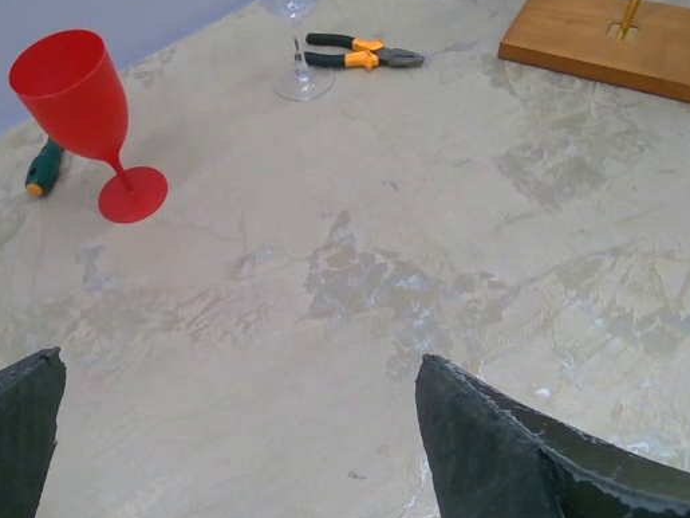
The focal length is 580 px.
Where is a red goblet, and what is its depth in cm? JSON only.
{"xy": [90, 99], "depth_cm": 45.5}
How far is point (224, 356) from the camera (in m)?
0.476
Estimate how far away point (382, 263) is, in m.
0.501
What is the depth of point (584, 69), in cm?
57.9
